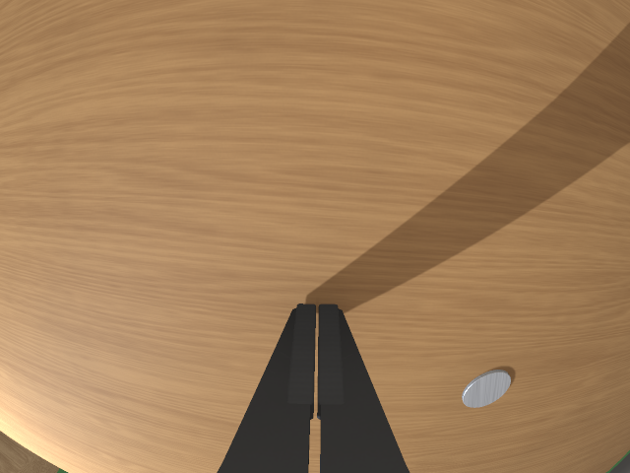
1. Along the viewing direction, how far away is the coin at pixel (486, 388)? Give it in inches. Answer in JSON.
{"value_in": 4.8}
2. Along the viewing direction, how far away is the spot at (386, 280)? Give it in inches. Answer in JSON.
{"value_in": 4.1}
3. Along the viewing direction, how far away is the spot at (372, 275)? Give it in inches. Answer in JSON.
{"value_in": 4.1}
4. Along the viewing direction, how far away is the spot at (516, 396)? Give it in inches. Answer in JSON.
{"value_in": 5.1}
